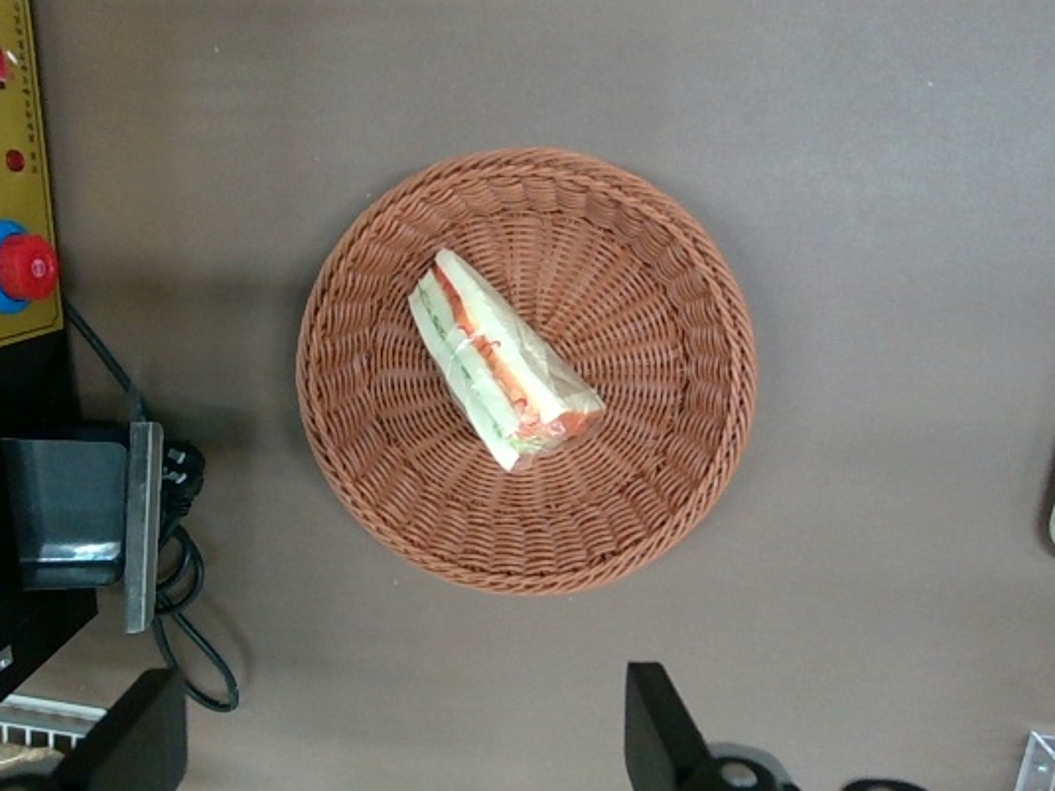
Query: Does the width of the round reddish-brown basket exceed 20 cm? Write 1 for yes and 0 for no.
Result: 1
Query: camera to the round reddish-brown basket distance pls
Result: ~51.4 cm
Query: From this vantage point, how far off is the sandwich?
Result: ~43.4 cm
